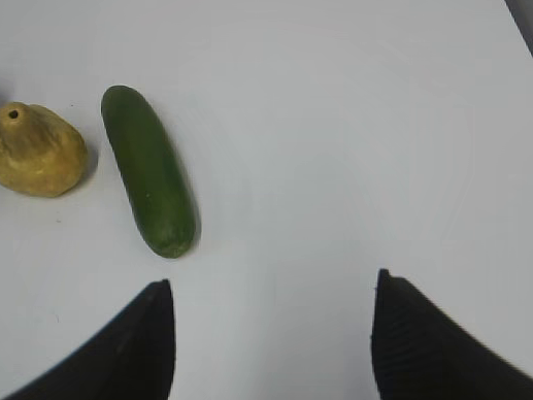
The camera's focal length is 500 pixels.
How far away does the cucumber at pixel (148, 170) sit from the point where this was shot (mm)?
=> Looks like 368 millimeters.
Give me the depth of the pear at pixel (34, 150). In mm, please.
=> 356 millimeters or so.
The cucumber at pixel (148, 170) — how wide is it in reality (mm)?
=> 45 millimeters
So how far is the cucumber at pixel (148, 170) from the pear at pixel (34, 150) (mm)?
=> approx 78 millimeters
